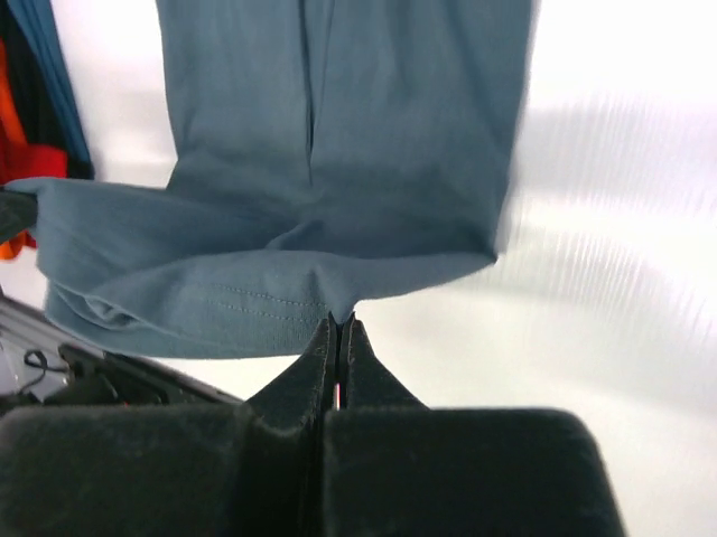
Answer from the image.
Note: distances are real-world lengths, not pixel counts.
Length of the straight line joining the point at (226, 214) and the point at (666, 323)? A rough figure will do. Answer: Approximately 24 cm.
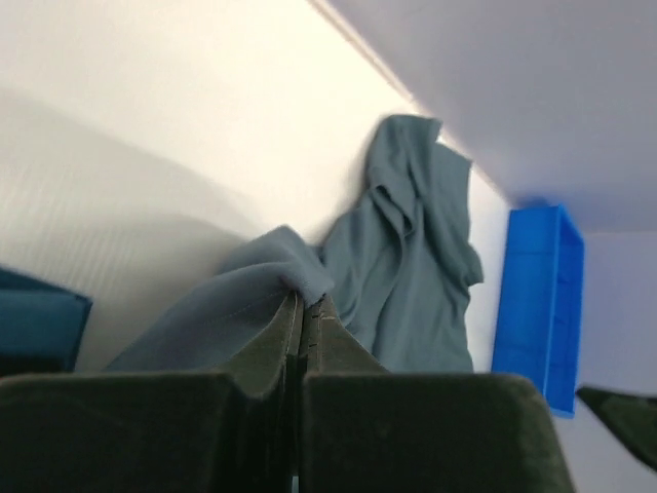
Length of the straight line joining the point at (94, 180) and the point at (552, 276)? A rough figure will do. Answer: Approximately 65 cm.
